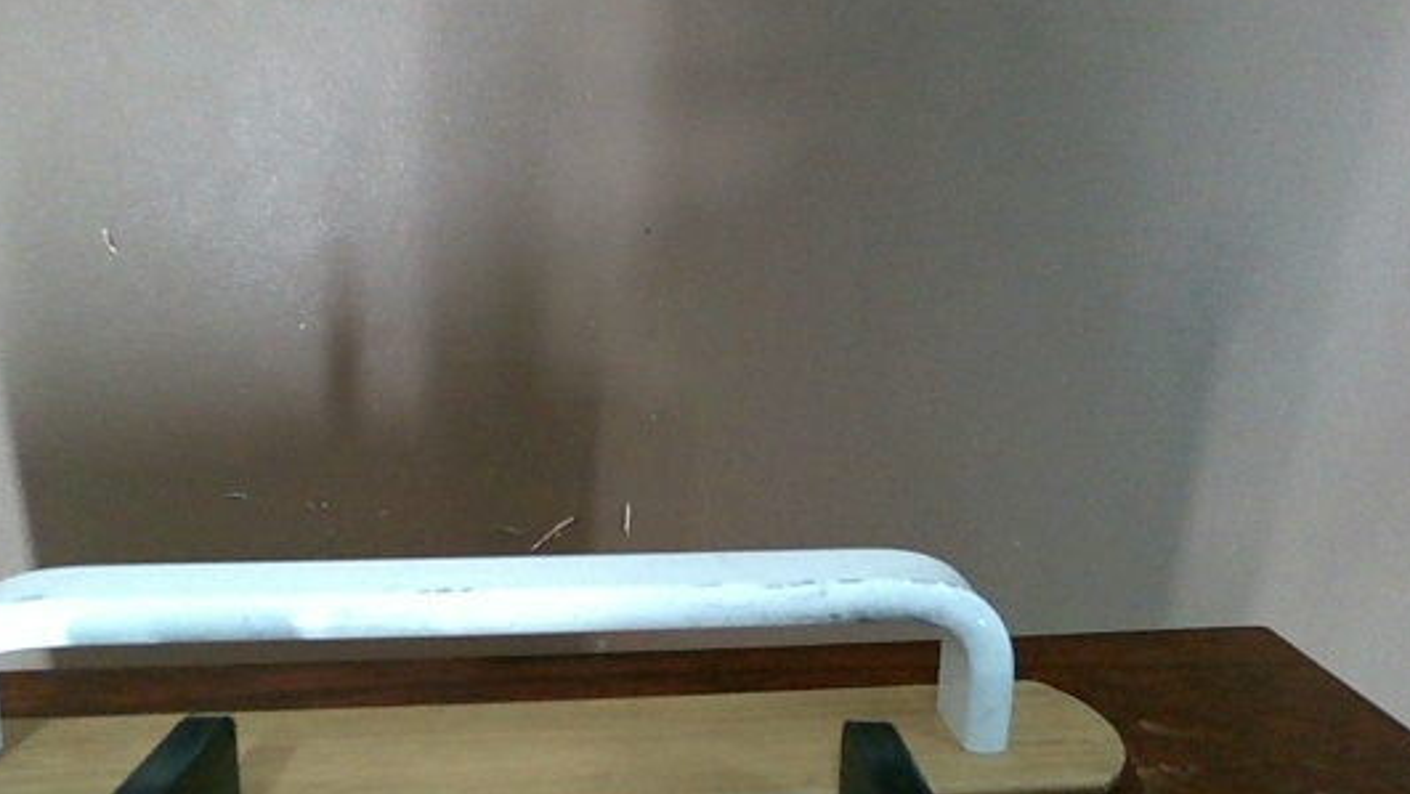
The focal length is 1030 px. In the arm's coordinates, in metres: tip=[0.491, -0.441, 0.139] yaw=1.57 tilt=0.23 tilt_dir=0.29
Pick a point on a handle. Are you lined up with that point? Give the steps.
Handle: at (463, 604)
Where the gripper would land: (536, 615)
Offset right in the image ≈ -0.011 m
Offset up in the image ≈ 0.026 m
Image right, in the arm's axes = (cos(yaw), sin(yaw)) = (cos(1.57), sin(1.57)) = (0.001, 1.000)
Image up, in the arm's axes = (-sin(yaw), cos(yaw)) = (-1.000, 0.001)
Move = offset right · image right + offset up · image up = -0.011 · (0.001, 1.000) + 0.026 · (-1.000, 0.001) = (-0.026, -0.011) m
New position = tip + move = (0.491, -0.441) + (-0.026, -0.011) = (0.465, -0.452) m
Distance to move = √((-0.026)² + (-0.011)²) = 0.028 m
Lined up (within 0.02 m)? 0.028 ≥ 0.02, so no
